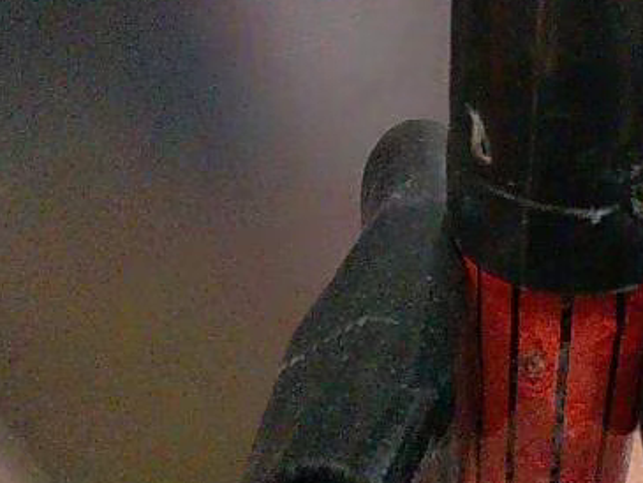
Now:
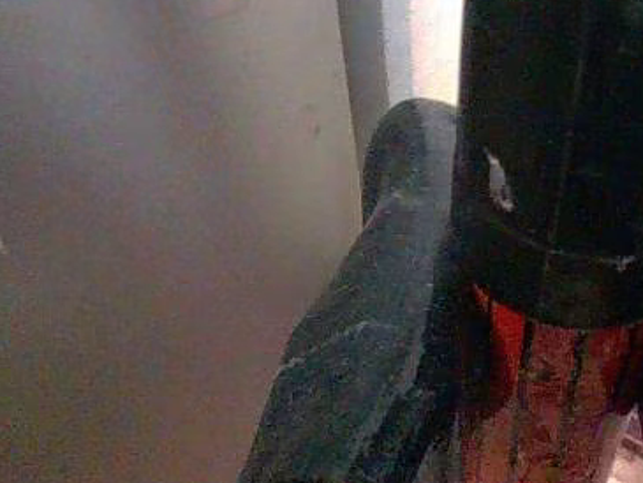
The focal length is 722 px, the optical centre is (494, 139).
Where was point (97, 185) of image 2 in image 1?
hidden
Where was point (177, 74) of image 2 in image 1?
hidden
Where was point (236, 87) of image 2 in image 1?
hidden
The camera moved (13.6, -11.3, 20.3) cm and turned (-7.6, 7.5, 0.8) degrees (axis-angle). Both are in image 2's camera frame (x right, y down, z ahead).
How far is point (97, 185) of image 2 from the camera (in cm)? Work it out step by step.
In image 1: hidden, so can't triangulate
Estimated depth ≈ 35.6 cm
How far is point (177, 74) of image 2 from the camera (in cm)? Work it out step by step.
In image 1: hidden, so can't triangulate
Estimated depth ≈ 37.8 cm
